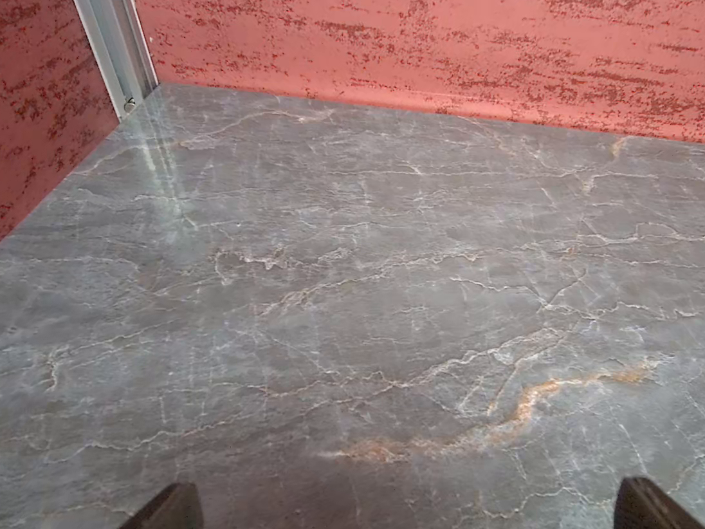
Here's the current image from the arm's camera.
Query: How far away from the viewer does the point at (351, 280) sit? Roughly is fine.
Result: Looks like 26 centimetres.
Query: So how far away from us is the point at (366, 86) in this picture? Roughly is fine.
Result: 43 centimetres.
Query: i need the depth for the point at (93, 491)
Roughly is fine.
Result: The depth is 19 centimetres.
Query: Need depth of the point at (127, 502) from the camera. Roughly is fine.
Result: Around 18 centimetres.
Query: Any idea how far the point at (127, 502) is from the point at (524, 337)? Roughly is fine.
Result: Looks like 19 centimetres.
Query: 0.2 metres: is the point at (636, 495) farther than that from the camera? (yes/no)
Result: No
